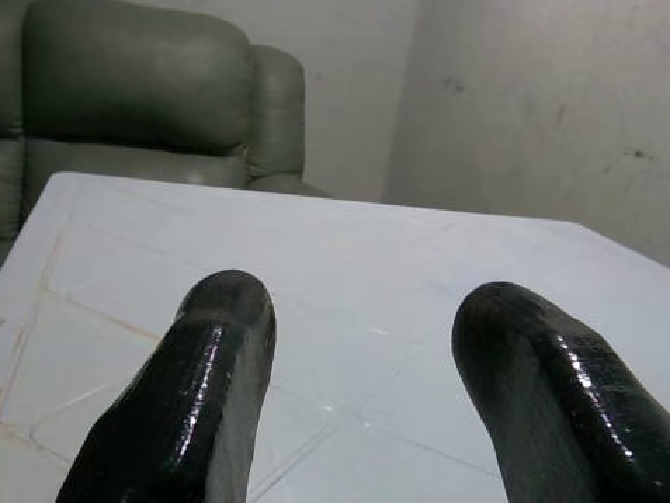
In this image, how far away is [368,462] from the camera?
0.985 ft

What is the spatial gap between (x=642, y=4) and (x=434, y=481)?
97.4 centimetres

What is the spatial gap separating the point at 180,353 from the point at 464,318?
5.2cm

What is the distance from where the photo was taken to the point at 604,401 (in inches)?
2.58

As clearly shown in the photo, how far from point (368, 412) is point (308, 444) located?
51 millimetres

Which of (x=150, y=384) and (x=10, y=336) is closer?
(x=150, y=384)

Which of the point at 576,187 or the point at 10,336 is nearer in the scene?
the point at 10,336

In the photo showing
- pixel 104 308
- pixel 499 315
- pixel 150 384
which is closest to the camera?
pixel 150 384

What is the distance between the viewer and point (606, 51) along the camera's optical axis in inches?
40.60

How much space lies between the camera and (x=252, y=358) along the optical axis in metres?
0.081

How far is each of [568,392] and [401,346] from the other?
362mm

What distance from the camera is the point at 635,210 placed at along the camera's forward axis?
955mm

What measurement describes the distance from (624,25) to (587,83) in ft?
0.366

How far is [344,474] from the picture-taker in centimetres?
28.9

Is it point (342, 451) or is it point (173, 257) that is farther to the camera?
point (173, 257)

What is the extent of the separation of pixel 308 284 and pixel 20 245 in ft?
0.809

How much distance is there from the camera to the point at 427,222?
82.1 centimetres

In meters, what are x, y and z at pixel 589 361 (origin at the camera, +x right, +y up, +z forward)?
(0.031, -0.014, 0.071)

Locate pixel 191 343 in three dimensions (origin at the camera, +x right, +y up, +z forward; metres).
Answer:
(-0.018, -0.012, 0.072)

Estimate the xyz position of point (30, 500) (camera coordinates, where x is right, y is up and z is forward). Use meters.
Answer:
(-0.130, -0.107, 0.241)

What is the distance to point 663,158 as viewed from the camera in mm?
917

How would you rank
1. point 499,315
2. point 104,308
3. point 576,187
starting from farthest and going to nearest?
point 576,187 → point 104,308 → point 499,315

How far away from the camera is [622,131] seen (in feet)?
3.239
